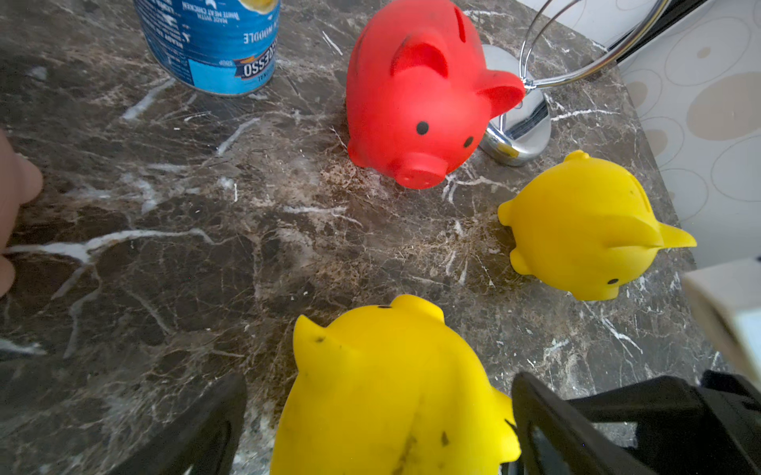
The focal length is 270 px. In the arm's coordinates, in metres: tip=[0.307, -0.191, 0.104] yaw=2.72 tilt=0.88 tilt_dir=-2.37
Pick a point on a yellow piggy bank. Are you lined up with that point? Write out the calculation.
Yellow piggy bank: at (587, 230)
Spot straight below the gripper: (369, 384)
Gap right in the image ≈ 0.184 m
Gap up in the image ≈ 0.088 m
Image right, in the arm's axes = (cos(yaw), sin(yaw)) = (cos(2.72), sin(2.72)) = (-0.912, 0.409)
Image up, in the arm's axes = (-sin(yaw), cos(yaw)) = (-0.409, -0.912)
Move = gap right * image right + gap up * image up = 0.184 * (-0.912, 0.409) + 0.088 * (-0.409, -0.912) = (-0.204, -0.005) m
Goal = tip + move = (0.307, -0.191) + (-0.204, -0.005) = (0.103, -0.196) m
Distance to move = sqrt((-0.204)^2 + (-0.005)^2) = 0.204 m
Lined up (within 0.02 m)? 0.204 >= 0.02, so no
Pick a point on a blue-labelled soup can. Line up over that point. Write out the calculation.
Blue-labelled soup can: at (212, 40)
Spot straight below the gripper: (369, 384)
Gap right in the image ≈ -0.086 m
Gap up in the image ≈ 0.169 m
Image right, in the arm's axes = (cos(yaw), sin(yaw)) = (cos(2.72), sin(2.72)) = (-0.912, 0.409)
Image up, in the arm's axes = (-sin(yaw), cos(yaw)) = (-0.409, -0.912)
Move = gap right * image right + gap up * image up = -0.086 * (-0.912, 0.409) + 0.169 * (-0.409, -0.912) = (0.009, -0.189) m
Goal = tip + move = (0.307, -0.191) + (0.009, -0.189) = (0.316, -0.380) m
Distance to move = sqrt(0.009^2 + (-0.189)^2) = 0.189 m
Lined up before moving (within 0.02 m)? 0.189 >= 0.02, so no
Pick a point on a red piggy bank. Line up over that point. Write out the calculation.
Red piggy bank: at (426, 96)
Spot straight below the gripper: (369, 384)
Gap right in the image ≈ 0.030 m
Gap up in the image ≈ 0.136 m
Image right, in the arm's axes = (cos(yaw), sin(yaw)) = (cos(2.72), sin(2.72)) = (-0.912, 0.409)
Image up, in the arm's axes = (-sin(yaw), cos(yaw)) = (-0.409, -0.912)
Move = gap right * image right + gap up * image up = 0.030 * (-0.912, 0.409) + 0.136 * (-0.409, -0.912) = (-0.083, -0.112) m
Goal = tip + move = (0.307, -0.191) + (-0.083, -0.112) = (0.224, -0.303) m
Distance to move = sqrt((-0.083)^2 + (-0.112)^2) = 0.139 m
Lined up before moving (within 0.02 m)? 0.139 >= 0.02, so no
